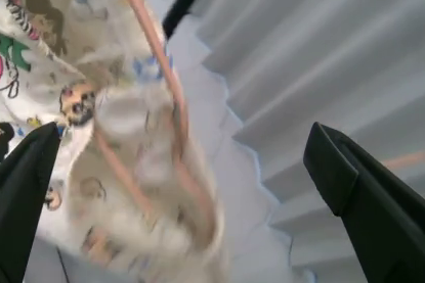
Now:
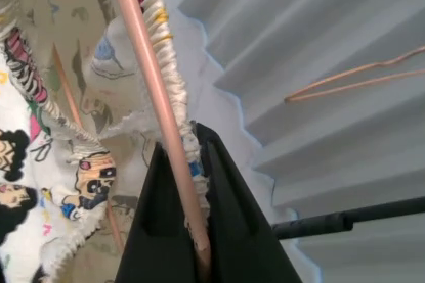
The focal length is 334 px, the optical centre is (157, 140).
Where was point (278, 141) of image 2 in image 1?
[296, 199]
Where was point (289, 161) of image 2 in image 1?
[307, 221]
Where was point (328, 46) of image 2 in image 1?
[350, 110]
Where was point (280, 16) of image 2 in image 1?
[302, 78]
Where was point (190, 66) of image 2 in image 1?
[211, 118]
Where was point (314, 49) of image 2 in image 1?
[336, 112]
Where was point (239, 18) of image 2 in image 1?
[261, 77]
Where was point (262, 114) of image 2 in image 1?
[281, 171]
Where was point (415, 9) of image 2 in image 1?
out of view
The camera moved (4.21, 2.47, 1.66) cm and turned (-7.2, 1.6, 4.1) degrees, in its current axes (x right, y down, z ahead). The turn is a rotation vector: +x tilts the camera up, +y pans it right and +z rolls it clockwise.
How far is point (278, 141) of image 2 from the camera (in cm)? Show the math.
Match in image 1: (296, 199)
Lens distortion: small
With the camera's turn undone = (296, 199) rotated by (7.2, -1.6, -4.1) degrees = (286, 147)
Parallax in x = 286 - 278 = 8 px, too small to triangulate
Depth ~ 138.6 cm
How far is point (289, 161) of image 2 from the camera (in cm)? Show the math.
Match in image 1: (307, 221)
Lens distortion: small
With the camera's turn undone = (307, 221) rotated by (7.2, -1.6, -4.1) degrees = (297, 167)
Parallax in x = 297 - 289 = 8 px, too small to triangulate
Depth ~ 131.0 cm
